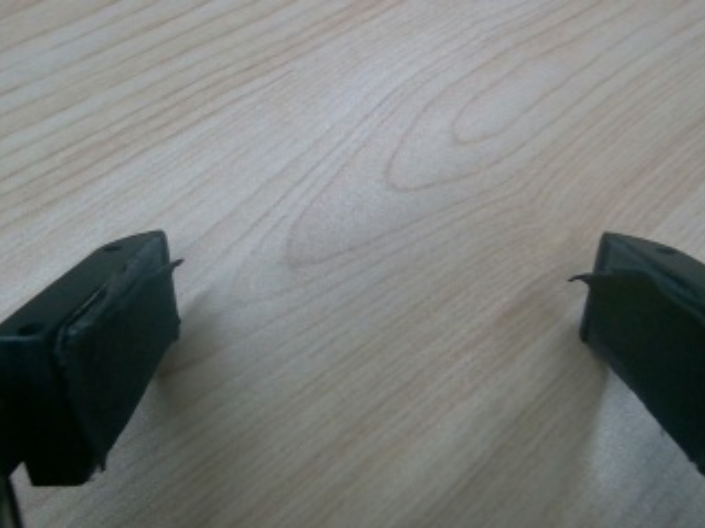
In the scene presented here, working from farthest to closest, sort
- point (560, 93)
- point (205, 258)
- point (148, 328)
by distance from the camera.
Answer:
point (560, 93) > point (205, 258) > point (148, 328)

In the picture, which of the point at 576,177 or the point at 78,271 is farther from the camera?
the point at 576,177

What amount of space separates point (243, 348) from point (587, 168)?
9.5cm

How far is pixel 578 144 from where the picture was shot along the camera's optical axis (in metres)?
0.125

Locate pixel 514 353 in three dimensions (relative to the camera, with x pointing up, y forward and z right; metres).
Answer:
(-0.019, 0.103, 0.035)

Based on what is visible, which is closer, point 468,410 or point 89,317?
point 89,317

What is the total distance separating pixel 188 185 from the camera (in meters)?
0.117

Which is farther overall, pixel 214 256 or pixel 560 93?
pixel 560 93

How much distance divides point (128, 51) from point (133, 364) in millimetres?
100

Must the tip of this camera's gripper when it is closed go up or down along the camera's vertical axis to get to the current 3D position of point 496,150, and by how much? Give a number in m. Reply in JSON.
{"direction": "up", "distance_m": 0.037}

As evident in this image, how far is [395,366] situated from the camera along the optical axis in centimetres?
10.1

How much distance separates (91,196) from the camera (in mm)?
115

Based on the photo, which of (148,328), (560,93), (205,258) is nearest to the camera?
(148,328)

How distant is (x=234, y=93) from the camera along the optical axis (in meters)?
0.128

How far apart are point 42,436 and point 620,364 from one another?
0.300 feet

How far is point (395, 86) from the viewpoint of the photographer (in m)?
0.131

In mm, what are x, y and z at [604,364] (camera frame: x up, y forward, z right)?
(-21, 103, 54)

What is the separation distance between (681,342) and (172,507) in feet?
0.300

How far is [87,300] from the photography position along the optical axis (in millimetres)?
66

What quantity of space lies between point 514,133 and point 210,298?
0.087 metres

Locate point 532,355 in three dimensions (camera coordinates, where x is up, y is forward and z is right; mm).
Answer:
(-20, 103, 38)

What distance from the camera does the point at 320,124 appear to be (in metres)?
0.125

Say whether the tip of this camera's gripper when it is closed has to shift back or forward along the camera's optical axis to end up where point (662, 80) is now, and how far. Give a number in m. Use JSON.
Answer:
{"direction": "forward", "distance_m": 0.021}

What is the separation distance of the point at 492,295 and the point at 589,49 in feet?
0.276

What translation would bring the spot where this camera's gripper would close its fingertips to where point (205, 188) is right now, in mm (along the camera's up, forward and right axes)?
(26, 3, -43)

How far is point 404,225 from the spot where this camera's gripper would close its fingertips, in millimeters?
17

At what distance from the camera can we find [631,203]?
0.118 metres
